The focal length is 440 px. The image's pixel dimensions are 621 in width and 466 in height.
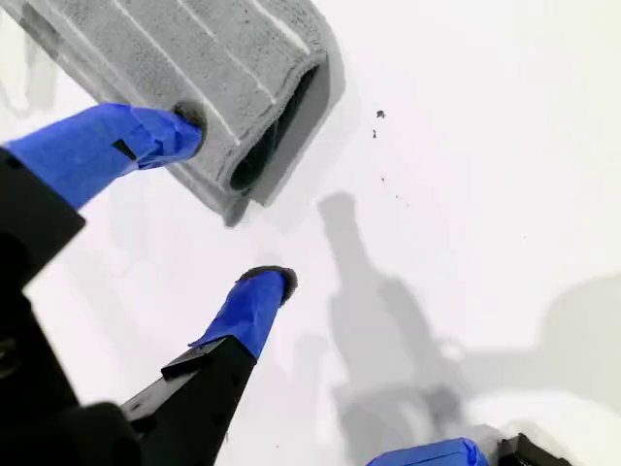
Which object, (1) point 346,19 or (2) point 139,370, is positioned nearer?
(1) point 346,19

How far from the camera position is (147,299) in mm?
287

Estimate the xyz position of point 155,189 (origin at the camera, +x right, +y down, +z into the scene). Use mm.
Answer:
(-96, -26, 267)

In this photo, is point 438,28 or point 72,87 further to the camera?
point 72,87

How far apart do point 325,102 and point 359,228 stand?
0.06m

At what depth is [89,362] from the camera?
33.3cm

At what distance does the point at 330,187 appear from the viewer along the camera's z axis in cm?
20.7

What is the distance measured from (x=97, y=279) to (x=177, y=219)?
0.10 meters

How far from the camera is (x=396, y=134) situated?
0.19m

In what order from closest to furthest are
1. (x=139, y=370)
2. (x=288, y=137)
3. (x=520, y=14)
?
(x=520, y=14), (x=288, y=137), (x=139, y=370)

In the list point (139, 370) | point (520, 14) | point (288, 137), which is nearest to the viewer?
point (520, 14)

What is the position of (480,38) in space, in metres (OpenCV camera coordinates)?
(0.063, -0.073, 0.166)

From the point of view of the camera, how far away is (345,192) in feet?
0.67

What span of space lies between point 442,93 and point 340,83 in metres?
0.05

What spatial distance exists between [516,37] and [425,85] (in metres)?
0.04

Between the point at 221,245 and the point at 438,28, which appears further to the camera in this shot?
the point at 221,245

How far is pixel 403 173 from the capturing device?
18.7 centimetres

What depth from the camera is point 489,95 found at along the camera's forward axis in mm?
166

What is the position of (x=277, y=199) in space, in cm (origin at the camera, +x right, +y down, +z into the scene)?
(-1.8, -1.7, 22.3)

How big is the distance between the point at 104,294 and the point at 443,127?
0.841 ft

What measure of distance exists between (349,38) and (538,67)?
0.254 feet

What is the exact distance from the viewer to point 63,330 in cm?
35.0

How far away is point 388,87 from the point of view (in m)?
0.19
